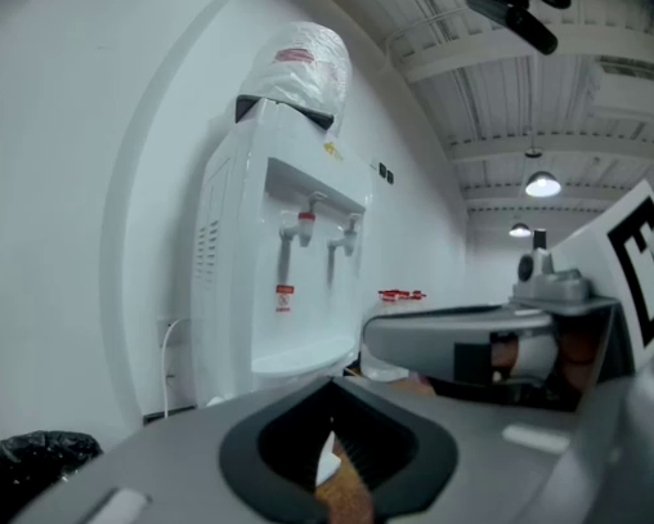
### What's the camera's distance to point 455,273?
From where the picture was taken, point 455,273 is about 2.984 m away.

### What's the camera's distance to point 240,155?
From where the picture was taken, point 240,155 is about 0.235 m away.

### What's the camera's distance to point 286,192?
From where the picture was taken, point 286,192 is about 0.285 m away.

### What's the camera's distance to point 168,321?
From where the picture was taken, point 168,321 is about 0.435 m away.

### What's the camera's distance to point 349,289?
From where the picture was taken, point 349,289 is about 0.401 m away.

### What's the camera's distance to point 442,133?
From where the picture was taken, point 442,133 is about 2.373 m away.

